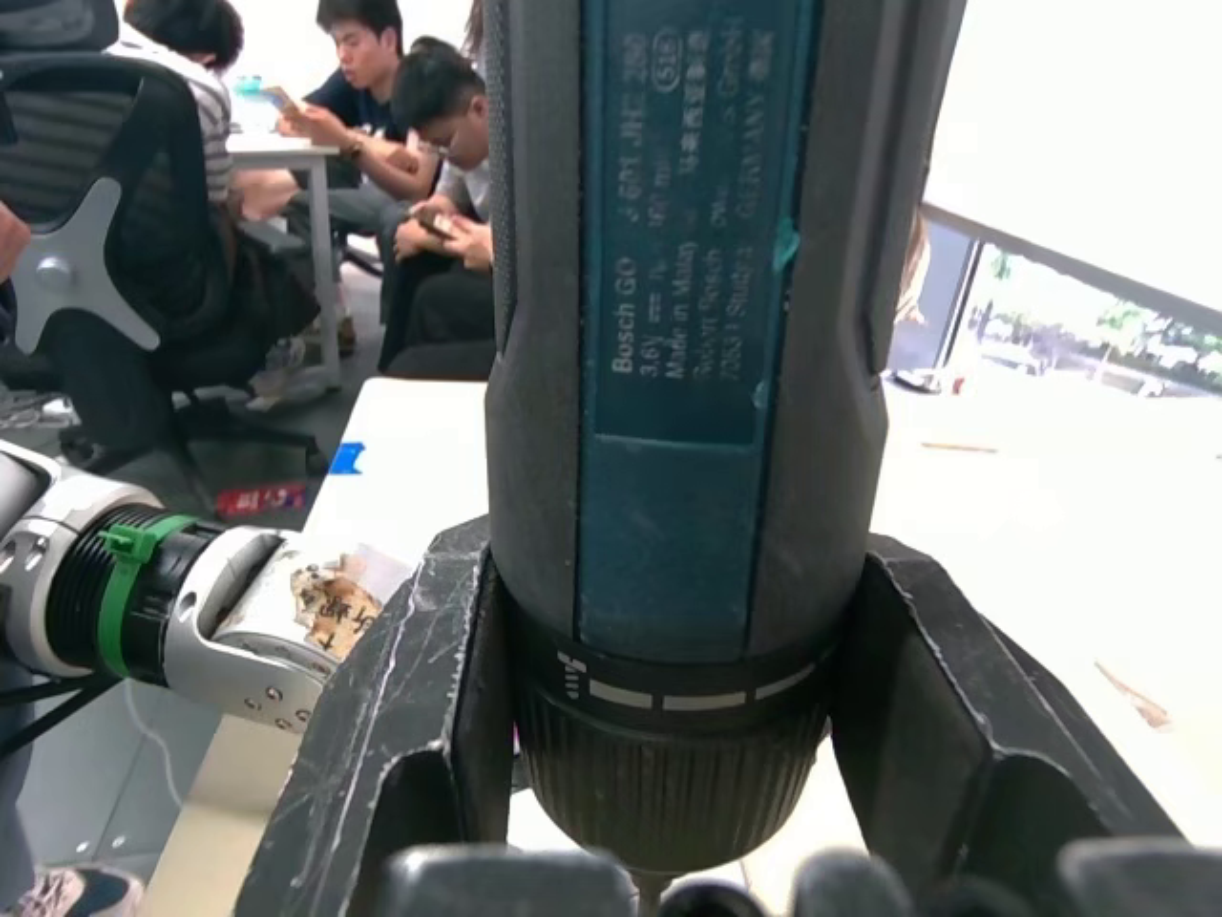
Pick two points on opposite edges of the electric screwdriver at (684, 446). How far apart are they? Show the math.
True size ≈ 3.5 cm
Opposite edges: (489, 446), (883, 446)
Apparent size = 883 - 489 = 394 px
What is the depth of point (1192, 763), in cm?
29.8
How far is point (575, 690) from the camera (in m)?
0.07
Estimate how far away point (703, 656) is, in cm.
6.8
